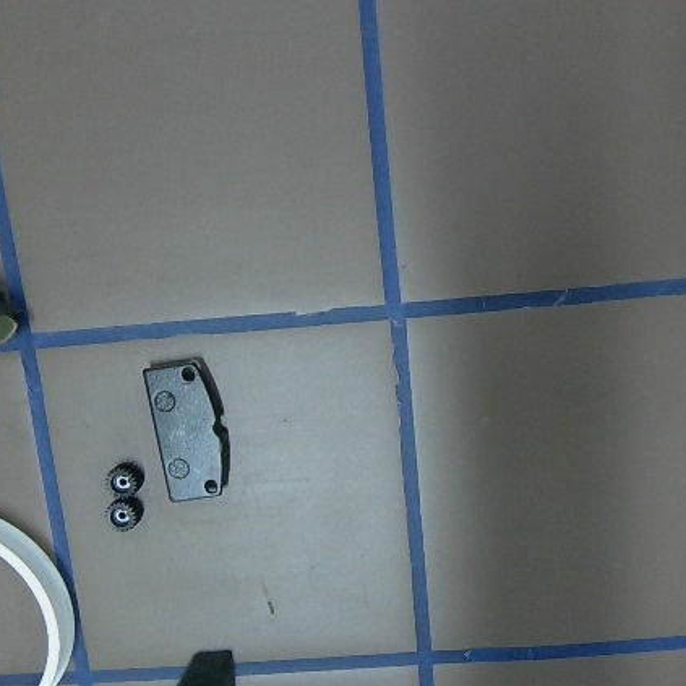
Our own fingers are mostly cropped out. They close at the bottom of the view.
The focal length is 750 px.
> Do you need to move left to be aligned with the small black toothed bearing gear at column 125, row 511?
Yes
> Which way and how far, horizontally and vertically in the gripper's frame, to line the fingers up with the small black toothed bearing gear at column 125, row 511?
Left: 19.7 cm / down: 5.9 cm
